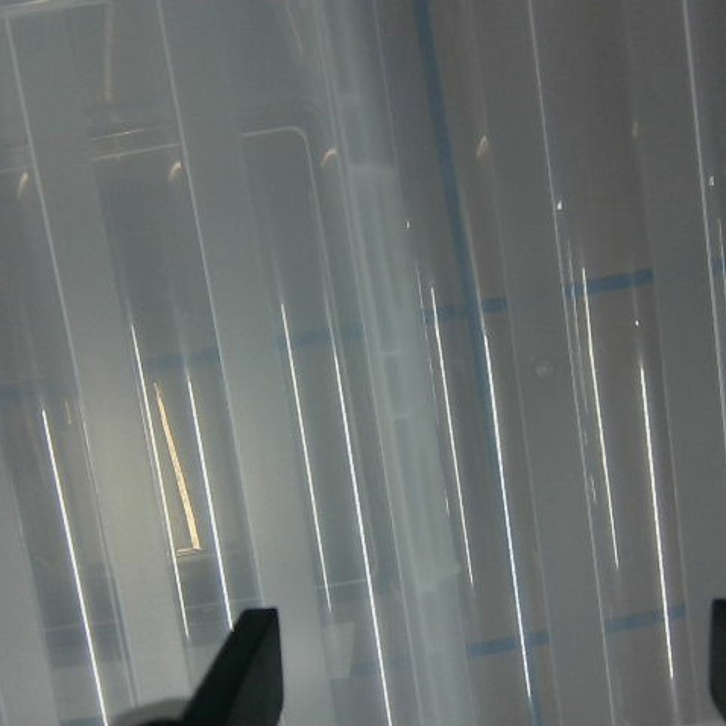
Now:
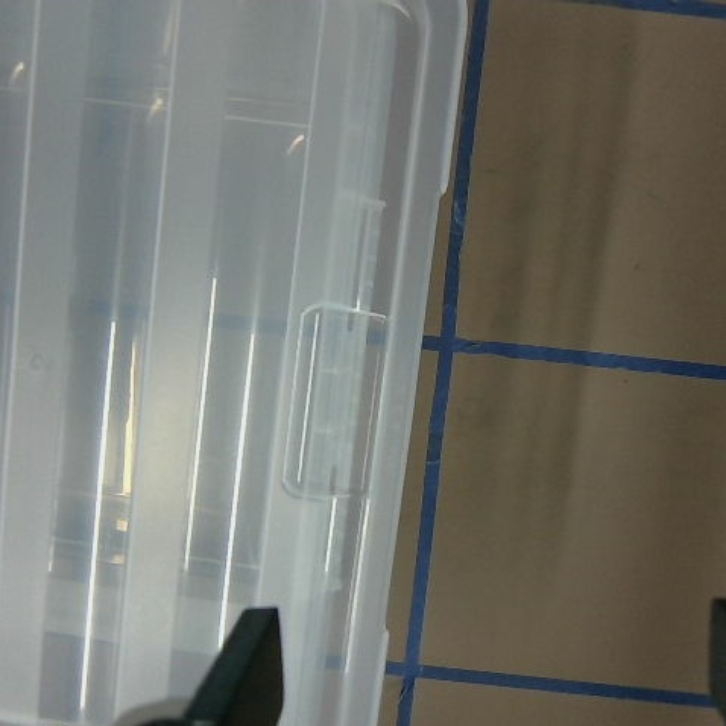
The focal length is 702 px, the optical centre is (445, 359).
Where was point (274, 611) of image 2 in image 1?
on the gripper
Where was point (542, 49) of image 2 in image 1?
out of view
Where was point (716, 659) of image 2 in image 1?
on the gripper
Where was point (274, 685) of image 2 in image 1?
on the gripper
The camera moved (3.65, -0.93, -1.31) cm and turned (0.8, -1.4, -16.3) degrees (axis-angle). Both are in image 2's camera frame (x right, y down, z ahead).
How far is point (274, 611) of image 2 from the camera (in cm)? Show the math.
Same point in image 1: it moves with the camera, so can't triangulate
Depth ≈ 14.4 cm
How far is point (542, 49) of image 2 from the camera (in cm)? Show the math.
Same point in image 1: out of view, so can't triangulate
Depth ≈ 46.6 cm
